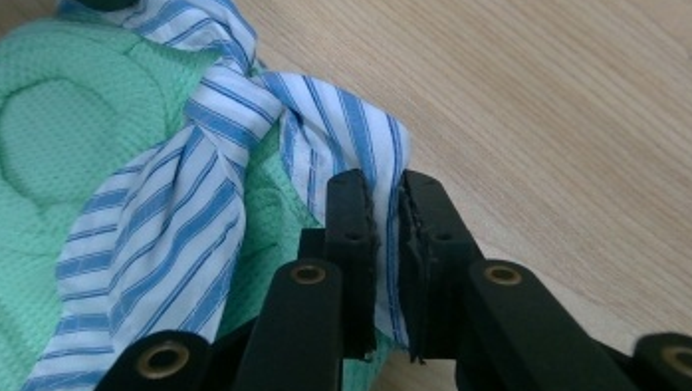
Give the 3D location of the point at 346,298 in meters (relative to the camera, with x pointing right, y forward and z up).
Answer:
(0.000, 0.075, -0.018)

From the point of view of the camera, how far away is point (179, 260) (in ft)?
0.29

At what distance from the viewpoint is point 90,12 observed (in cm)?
13.2

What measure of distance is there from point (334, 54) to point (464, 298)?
0.10 m

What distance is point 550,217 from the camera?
0.406 feet

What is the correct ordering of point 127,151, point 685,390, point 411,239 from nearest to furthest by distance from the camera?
point 685,390 < point 411,239 < point 127,151

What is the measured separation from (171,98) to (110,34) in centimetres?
3.2

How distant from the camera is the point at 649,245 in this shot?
0.12 metres

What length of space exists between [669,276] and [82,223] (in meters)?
0.15

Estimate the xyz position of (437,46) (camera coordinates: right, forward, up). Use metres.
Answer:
(0.030, 0.138, 0.048)

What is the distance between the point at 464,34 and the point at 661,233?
8.2cm

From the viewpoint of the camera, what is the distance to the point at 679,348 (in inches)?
2.24

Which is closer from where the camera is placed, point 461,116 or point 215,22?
point 215,22

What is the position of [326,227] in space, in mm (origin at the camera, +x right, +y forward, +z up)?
(-3, 76, -6)

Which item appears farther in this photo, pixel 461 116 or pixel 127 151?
pixel 461 116

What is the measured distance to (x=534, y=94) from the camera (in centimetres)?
13.2

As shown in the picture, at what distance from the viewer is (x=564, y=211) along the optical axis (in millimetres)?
124

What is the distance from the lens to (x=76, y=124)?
12.4 centimetres

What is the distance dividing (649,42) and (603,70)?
0.02 metres

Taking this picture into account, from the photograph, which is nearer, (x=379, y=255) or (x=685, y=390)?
(x=685, y=390)

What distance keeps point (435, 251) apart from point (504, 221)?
60mm

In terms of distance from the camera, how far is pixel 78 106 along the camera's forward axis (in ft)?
0.41

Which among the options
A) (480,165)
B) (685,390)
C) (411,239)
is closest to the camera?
(685,390)
